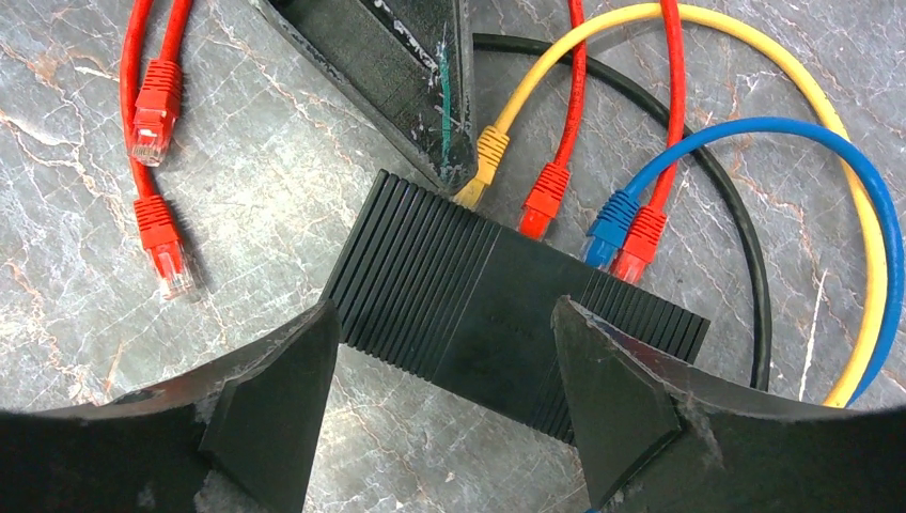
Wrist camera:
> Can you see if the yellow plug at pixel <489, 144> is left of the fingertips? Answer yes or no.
no
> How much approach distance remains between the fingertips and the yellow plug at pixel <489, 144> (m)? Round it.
~0.07 meters
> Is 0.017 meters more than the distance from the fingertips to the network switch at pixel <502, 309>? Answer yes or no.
no
